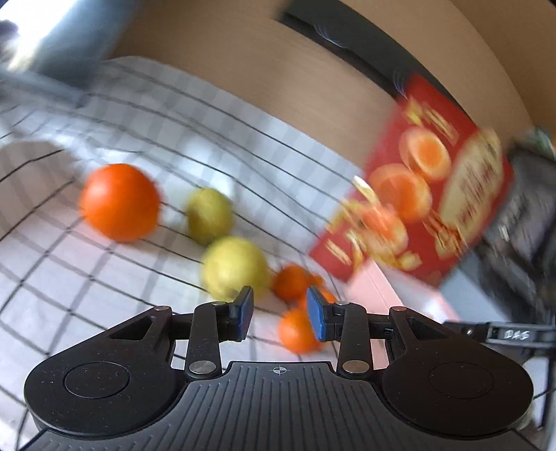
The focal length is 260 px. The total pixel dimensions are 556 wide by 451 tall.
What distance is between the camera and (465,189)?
0.330m

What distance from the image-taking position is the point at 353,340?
0.239 feet

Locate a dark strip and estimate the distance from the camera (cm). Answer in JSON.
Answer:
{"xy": [347, 44], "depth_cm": 30.7}

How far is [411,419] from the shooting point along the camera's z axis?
3.9 cm

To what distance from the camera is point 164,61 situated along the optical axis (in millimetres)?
301

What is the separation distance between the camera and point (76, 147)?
242mm

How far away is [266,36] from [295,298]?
0.363 metres

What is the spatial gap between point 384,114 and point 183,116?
319mm

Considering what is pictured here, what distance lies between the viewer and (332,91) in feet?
1.172

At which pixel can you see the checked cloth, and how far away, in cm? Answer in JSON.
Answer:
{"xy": [104, 278], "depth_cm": 17.0}

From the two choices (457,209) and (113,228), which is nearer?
(113,228)

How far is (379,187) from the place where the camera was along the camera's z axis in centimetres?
35.5

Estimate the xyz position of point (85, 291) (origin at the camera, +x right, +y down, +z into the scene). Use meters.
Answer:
(-0.142, 0.047, 0.148)

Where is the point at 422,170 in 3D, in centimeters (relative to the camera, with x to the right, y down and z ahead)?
(20.9, -8.5, 33.0)

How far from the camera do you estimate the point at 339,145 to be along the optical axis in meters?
0.397

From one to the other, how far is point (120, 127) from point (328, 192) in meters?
0.338

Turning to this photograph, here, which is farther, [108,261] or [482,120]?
[482,120]

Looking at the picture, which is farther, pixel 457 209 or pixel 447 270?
pixel 447 270

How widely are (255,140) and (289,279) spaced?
221mm

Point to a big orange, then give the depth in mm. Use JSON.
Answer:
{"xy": [120, 203], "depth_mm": 180}
